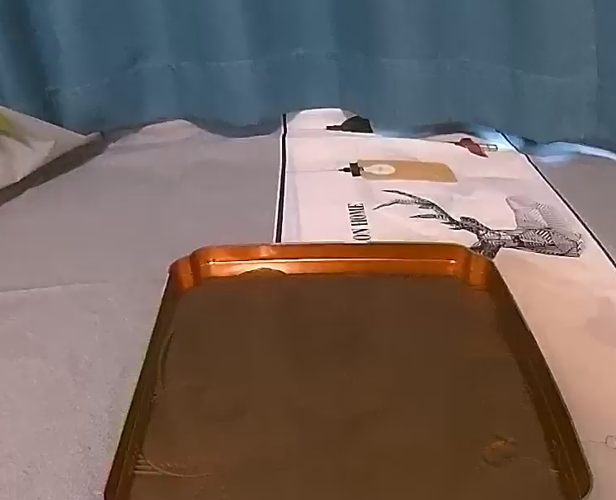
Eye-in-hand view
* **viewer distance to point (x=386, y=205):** 20.0 inches
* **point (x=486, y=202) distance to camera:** 20.5 inches
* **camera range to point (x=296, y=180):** 22.3 inches
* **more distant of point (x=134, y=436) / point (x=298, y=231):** point (x=298, y=231)
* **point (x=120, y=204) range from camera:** 21.4 inches
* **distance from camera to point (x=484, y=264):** 15.6 inches
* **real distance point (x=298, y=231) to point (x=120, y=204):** 8.5 inches
